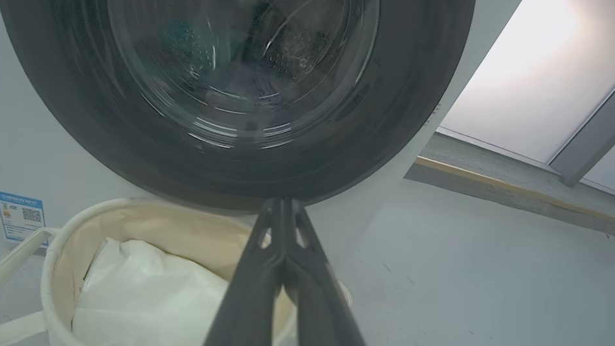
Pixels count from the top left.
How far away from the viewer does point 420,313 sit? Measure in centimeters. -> Somewhere near 77.8 centimeters.
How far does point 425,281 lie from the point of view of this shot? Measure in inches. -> Depth: 34.3 inches.
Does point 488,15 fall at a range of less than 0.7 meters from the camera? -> yes
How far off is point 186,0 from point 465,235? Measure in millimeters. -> ~1110 millimeters
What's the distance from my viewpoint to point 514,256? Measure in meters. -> About 1.141 meters from the camera.
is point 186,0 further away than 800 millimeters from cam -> no
